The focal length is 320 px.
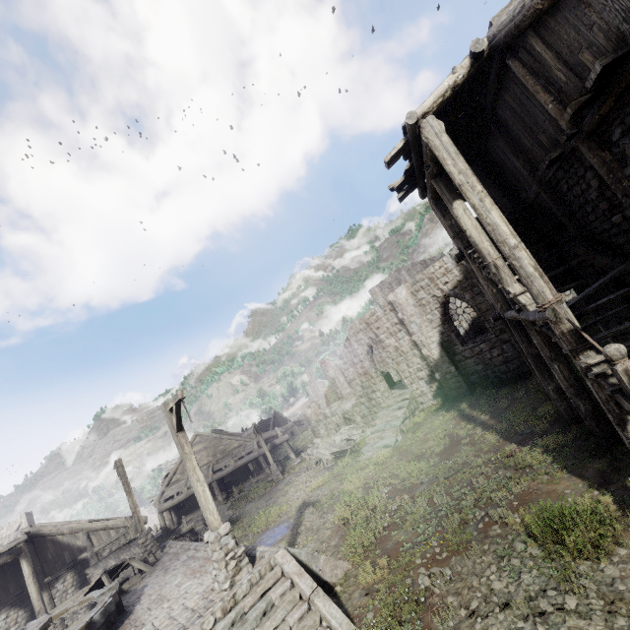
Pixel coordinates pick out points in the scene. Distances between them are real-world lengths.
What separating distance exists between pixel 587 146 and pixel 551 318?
3414mm

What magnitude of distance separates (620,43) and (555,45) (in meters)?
1.48

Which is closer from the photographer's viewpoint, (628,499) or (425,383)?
(628,499)

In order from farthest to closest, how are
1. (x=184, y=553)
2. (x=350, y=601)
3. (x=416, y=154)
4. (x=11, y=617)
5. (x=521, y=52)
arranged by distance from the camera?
(x=11, y=617) > (x=184, y=553) > (x=416, y=154) > (x=350, y=601) > (x=521, y=52)

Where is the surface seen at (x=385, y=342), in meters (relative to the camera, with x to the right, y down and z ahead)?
(4.88, 1.88, 21.83)

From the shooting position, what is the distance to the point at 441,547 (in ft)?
24.7

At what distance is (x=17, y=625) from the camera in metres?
16.9

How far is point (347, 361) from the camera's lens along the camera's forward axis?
24547mm

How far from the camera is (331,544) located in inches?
413

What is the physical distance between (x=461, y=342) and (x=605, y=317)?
12.5 meters

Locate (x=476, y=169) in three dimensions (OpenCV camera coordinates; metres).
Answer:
(5.76, -5.16, 11.20)

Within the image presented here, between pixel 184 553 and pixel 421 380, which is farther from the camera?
pixel 421 380

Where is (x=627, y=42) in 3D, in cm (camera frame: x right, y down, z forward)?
(429, -374, 433)

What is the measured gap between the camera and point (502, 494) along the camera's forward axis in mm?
7949

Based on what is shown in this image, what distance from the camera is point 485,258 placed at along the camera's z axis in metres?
8.97

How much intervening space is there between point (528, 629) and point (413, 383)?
16.5 metres

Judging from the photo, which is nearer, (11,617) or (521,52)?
(521,52)

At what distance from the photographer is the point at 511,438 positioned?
1175cm

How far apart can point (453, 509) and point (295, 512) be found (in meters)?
9.39

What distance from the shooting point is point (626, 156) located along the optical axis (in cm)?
558

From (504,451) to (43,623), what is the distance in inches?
579

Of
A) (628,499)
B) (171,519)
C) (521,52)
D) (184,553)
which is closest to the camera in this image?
(628,499)

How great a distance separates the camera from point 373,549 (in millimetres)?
8930
